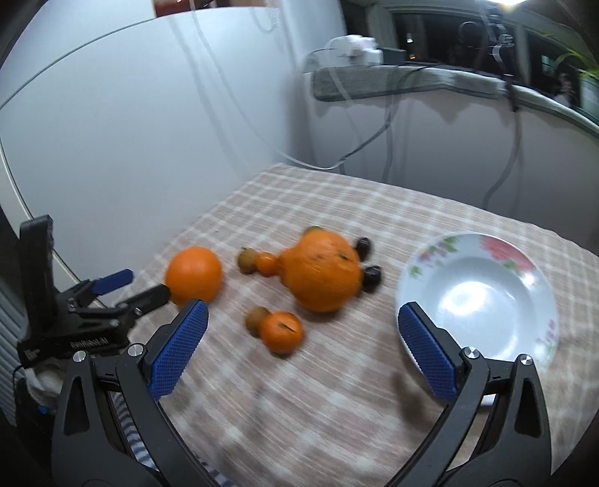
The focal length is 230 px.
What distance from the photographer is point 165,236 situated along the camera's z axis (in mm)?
361

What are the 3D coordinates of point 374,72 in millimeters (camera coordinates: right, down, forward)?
(150, -336, 369)

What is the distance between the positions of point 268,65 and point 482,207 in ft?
1.90

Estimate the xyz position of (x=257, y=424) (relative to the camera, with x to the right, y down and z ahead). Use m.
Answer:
(-0.036, 0.153, 0.140)

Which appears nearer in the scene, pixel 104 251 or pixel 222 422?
pixel 222 422

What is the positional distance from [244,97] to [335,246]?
1.272 feet

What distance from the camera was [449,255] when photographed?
204 mm

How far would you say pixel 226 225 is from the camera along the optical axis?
36.4 cm

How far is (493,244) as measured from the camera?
188mm

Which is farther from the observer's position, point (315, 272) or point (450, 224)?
point (450, 224)

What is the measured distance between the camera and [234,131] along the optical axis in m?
0.42

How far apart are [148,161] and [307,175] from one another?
294 mm

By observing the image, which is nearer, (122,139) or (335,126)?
(122,139)

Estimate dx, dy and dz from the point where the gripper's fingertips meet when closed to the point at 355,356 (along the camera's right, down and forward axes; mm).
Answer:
(45, 66, 45)

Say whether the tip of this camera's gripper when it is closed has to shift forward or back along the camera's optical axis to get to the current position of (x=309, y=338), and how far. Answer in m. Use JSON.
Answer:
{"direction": "forward", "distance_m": 0.067}

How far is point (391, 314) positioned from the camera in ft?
0.65

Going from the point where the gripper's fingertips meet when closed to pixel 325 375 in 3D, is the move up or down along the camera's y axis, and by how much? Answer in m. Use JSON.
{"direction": "down", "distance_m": 0.079}

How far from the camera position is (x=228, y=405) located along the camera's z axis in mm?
154

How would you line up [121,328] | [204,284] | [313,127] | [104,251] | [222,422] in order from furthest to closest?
[313,127] > [104,251] > [204,284] > [222,422] > [121,328]

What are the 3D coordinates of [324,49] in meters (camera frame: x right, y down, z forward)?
(0.060, -0.496, 0.461)

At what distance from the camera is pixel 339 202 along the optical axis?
347 millimetres

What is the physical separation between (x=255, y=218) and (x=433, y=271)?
10.51 inches

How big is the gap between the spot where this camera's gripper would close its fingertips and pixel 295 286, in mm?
65

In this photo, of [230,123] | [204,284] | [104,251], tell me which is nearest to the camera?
[204,284]

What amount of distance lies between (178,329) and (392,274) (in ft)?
0.70

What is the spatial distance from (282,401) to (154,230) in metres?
0.34

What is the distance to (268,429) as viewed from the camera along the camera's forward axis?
135mm
